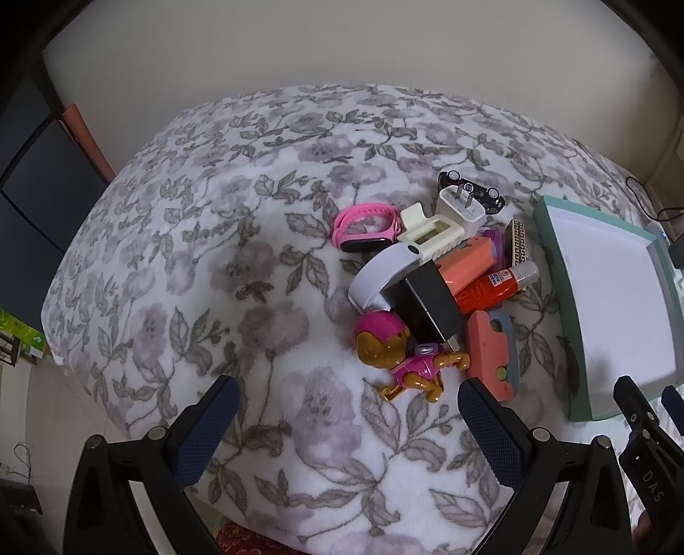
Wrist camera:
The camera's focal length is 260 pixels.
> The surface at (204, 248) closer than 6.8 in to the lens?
No.
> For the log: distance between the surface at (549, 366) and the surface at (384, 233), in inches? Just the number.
7.5
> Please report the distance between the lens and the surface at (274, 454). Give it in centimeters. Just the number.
16.9
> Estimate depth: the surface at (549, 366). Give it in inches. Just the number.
6.8
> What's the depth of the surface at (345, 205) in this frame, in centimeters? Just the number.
26.1
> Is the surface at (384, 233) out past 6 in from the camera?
Yes.
